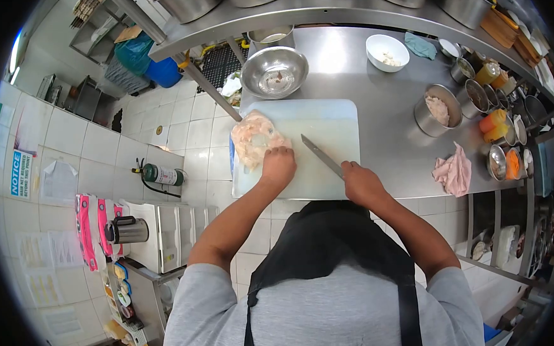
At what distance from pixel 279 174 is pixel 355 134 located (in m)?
0.283

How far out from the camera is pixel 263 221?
1.648 m

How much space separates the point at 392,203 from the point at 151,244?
1134 millimetres

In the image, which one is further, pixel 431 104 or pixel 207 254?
pixel 431 104

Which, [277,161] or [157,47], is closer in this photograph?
[157,47]

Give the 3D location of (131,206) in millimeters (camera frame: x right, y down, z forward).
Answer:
(-879, 206, 921)

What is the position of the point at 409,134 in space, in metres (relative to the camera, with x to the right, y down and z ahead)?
(0.468, -0.134, 0.562)

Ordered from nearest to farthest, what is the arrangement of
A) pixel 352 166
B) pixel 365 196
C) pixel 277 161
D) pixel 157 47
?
pixel 157 47
pixel 365 196
pixel 352 166
pixel 277 161

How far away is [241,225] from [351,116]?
0.478 meters

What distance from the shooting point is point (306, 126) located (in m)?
0.614

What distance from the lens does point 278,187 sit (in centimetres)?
50.6

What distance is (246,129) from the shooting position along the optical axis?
0.636 metres

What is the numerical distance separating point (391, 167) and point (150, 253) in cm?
124.5

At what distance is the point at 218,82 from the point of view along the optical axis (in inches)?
69.91

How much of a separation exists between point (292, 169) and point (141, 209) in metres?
0.933

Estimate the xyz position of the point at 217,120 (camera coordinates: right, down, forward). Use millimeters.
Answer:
(-554, -488, 1703)

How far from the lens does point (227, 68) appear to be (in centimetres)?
179.1

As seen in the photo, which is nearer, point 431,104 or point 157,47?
point 157,47

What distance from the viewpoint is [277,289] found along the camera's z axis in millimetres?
226

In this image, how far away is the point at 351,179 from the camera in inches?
17.06

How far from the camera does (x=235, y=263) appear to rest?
147.5 cm

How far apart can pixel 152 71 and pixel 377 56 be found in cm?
220.3

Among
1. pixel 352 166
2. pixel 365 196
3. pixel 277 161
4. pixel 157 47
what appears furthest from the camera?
pixel 277 161
